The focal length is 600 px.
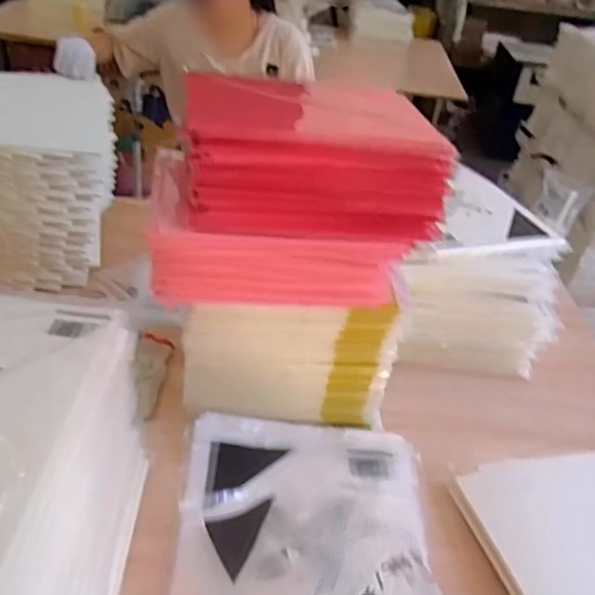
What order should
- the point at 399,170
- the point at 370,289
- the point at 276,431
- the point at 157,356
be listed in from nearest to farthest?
the point at 399,170
the point at 370,289
the point at 276,431
the point at 157,356

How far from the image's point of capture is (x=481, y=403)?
108.2 centimetres

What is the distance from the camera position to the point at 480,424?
1.073 meters

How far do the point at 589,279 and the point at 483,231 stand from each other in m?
1.102

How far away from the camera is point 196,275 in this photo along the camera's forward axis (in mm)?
770

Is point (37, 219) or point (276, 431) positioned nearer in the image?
point (276, 431)

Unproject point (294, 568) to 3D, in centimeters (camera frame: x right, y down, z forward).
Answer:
(-0.4, 32.1, 70.1)

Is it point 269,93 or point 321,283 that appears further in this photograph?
point 321,283

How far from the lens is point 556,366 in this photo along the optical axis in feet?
3.507

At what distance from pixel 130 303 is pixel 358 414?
469 mm

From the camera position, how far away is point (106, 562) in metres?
0.618

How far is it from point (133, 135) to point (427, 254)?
1909 mm

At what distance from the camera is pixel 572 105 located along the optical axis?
2.199m

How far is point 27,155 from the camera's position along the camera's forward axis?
103.4cm

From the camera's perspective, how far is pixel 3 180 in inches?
40.98

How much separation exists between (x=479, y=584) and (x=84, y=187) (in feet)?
2.951

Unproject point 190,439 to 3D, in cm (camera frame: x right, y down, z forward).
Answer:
(-15.7, 20.8, 87.1)

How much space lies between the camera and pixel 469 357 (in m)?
1.091

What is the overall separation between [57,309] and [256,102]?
324mm

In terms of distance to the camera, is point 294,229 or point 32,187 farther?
point 32,187

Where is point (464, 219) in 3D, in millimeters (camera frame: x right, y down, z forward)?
(319, -149, 1143)

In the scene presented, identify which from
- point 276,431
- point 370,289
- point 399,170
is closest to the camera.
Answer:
point 399,170

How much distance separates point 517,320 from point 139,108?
2.002m
